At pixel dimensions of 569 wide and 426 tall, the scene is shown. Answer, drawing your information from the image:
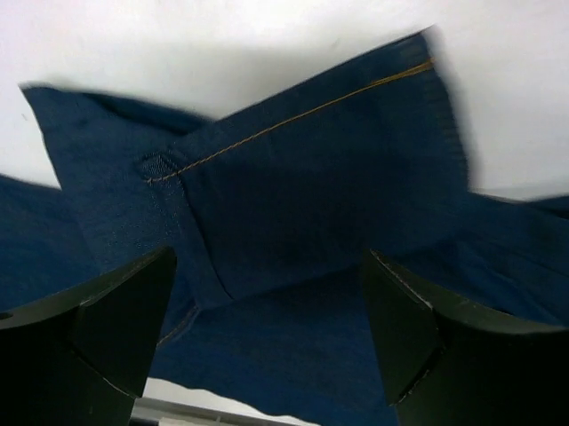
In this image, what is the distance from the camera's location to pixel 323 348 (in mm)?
271

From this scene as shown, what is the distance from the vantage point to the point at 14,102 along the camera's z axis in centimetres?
20.6

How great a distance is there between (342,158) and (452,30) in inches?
2.90

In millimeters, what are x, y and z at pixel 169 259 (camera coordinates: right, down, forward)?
(-45, 18, 146)

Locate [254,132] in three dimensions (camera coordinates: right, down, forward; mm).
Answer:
(-12, -42, 175)

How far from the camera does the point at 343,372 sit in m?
0.285

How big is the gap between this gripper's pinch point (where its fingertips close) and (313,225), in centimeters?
5.2

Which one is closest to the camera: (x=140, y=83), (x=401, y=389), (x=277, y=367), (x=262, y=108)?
(x=401, y=389)

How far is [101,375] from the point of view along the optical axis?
9.1 centimetres

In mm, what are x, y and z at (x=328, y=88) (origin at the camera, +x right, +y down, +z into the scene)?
(23, -58, 158)

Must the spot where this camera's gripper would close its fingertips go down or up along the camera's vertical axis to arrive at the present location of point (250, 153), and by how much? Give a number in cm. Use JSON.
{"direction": "up", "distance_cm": 4.9}

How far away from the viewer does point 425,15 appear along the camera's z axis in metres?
0.153

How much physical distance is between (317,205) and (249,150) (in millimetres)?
46

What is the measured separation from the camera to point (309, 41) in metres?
0.166

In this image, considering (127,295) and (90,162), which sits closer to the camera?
(127,295)

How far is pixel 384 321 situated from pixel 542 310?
0.166 meters

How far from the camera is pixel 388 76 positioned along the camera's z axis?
0.152 m

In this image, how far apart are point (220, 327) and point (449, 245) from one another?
182 millimetres

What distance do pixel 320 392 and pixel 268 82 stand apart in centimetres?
26.4

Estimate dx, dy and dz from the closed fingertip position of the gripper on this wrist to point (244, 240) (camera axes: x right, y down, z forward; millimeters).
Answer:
(-15, -3, 57)

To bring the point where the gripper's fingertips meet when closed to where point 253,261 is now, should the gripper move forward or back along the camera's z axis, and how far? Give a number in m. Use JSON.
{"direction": "forward", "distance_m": 0.062}

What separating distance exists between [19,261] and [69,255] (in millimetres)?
51

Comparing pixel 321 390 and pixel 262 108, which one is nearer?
pixel 262 108

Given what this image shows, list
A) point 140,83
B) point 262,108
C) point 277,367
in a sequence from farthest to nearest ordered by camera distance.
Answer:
point 277,367 → point 140,83 → point 262,108

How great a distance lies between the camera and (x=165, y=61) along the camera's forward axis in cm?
18.0

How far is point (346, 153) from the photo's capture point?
0.169 m
